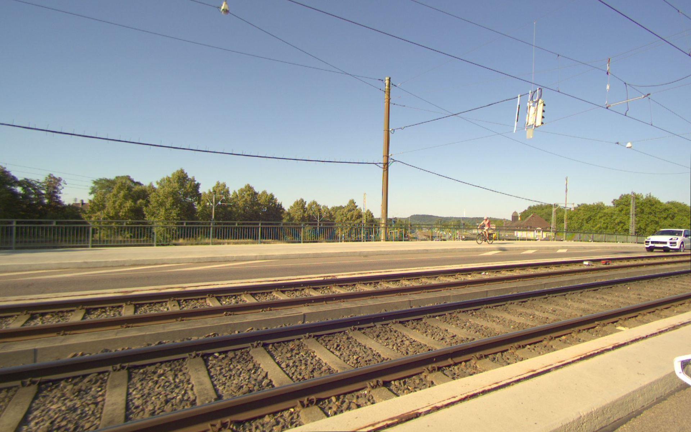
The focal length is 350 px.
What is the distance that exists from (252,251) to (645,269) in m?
14.3

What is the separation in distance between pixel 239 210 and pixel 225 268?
65.8m

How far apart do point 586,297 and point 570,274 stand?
2099 millimetres

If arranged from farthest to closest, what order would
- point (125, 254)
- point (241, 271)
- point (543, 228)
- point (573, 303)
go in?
1. point (543, 228)
2. point (125, 254)
3. point (241, 271)
4. point (573, 303)

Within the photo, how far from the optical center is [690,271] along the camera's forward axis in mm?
10780

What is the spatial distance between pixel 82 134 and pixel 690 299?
65.4 feet

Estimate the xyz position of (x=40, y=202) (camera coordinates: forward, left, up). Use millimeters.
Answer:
(68022, 59034, 3034)

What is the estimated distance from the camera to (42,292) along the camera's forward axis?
799cm

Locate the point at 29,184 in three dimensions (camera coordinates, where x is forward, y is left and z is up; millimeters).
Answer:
(65525, 58922, 5968)

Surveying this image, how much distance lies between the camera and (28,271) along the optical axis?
36.6ft

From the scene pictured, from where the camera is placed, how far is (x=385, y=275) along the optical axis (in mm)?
9040

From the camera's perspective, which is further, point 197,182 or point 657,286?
point 197,182

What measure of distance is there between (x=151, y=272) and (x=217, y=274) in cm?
231

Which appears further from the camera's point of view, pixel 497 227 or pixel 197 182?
pixel 197 182

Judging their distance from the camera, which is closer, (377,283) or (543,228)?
(377,283)

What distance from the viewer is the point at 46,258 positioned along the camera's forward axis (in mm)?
12541

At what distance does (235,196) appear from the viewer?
77150 mm

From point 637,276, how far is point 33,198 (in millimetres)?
90388

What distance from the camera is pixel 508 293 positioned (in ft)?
21.9

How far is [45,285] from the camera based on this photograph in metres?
8.79

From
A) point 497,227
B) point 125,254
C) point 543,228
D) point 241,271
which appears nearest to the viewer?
point 241,271

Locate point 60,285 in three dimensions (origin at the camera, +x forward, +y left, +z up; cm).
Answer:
(873, 710, -158)

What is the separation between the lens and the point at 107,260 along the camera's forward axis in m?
12.6
